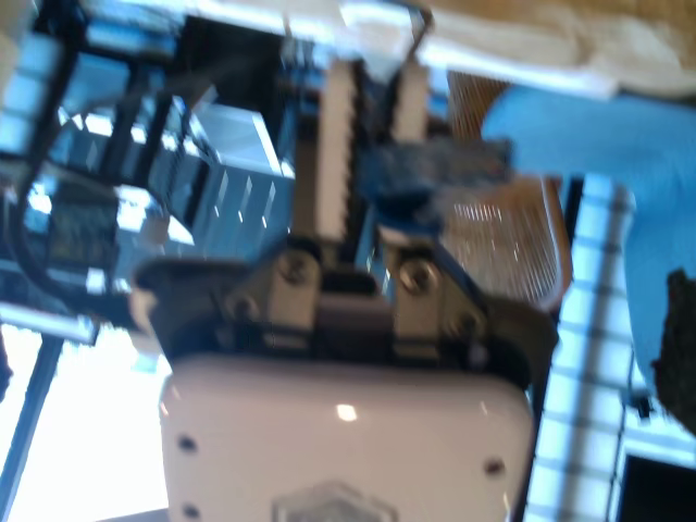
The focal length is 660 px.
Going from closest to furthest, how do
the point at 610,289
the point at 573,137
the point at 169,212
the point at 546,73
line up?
the point at 546,73
the point at 573,137
the point at 169,212
the point at 610,289

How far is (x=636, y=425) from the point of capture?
94.51 inches

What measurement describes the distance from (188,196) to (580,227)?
1.36 m

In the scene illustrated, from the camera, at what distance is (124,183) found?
1.66 metres

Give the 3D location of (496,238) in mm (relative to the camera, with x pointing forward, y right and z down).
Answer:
(2114, 482, -85)

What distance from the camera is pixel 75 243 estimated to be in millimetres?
1712

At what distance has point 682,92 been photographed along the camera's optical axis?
0.46 m

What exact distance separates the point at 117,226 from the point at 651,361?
1.41 m

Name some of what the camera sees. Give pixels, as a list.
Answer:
- plug (435, 165)

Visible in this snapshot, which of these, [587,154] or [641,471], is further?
[641,471]

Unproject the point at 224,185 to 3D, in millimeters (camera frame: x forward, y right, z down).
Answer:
(2161, -394, -260)

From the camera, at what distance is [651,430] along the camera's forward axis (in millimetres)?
2387

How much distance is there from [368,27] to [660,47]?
19.1cm

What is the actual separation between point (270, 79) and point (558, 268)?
3.319 ft

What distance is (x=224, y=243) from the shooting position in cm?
216.7

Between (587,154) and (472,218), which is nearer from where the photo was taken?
(587,154)

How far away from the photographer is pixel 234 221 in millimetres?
2161

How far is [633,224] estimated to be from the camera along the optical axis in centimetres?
163.3
